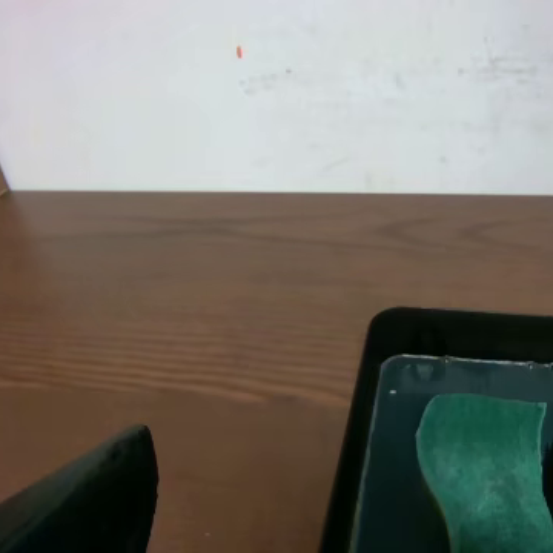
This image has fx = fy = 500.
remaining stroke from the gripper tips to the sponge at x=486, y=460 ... 11.3 cm.
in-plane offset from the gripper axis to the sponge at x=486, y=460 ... Right: 6.8 cm, down: 12.0 cm.
